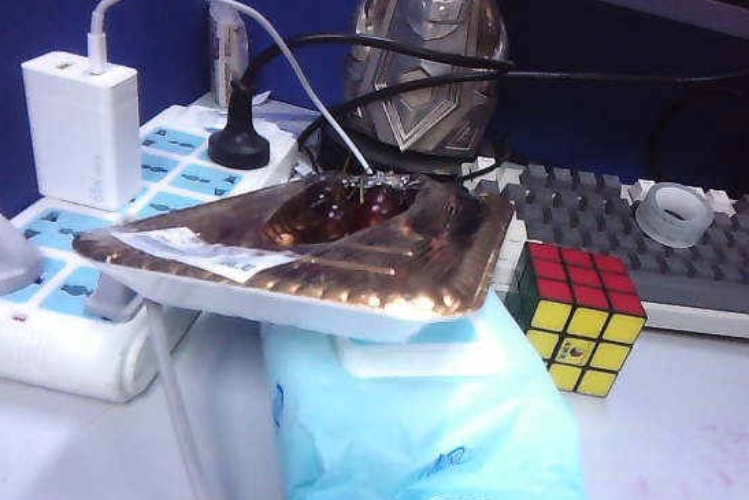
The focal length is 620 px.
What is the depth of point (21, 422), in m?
0.259
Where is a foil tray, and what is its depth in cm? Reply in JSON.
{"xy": [314, 248], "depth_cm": 23.7}
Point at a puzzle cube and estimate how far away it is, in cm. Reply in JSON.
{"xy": [577, 317], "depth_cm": 31.1}
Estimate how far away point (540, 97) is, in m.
0.554
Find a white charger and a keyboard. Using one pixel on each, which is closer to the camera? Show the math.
White charger: pixel (82, 123), depth ≈ 30.6 cm
Keyboard: pixel (711, 248), depth ≈ 42.6 cm
Compare the depths: 30.6 < 42.6
Closer: white charger
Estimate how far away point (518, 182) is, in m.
0.454
